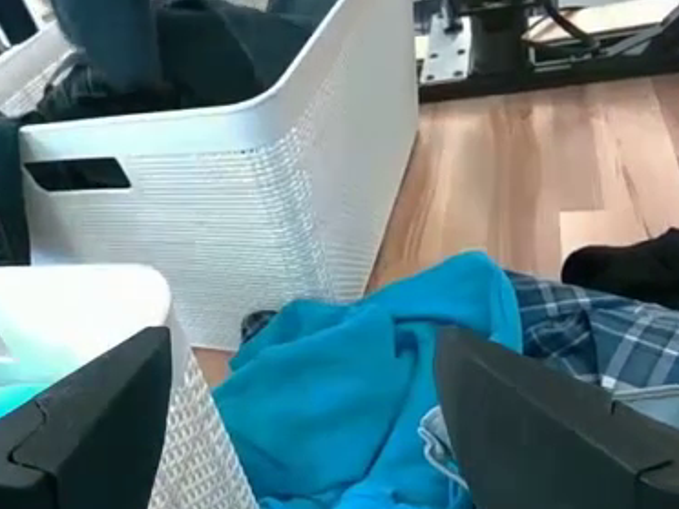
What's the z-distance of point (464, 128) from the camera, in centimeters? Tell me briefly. Point (464, 128) lies at roughly 61.8 cm from the camera.
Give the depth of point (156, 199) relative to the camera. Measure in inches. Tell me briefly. Seen from the camera, point (156, 199) lies at a depth of 13.1 in.
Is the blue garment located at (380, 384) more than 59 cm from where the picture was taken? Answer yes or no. no
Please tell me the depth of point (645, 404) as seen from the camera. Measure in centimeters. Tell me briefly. The distance from the camera to point (645, 404) is 29.4 cm.
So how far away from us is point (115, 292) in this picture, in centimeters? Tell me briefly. The camera sees point (115, 292) at a depth of 19.8 cm.
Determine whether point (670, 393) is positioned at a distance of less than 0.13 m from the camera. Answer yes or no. no
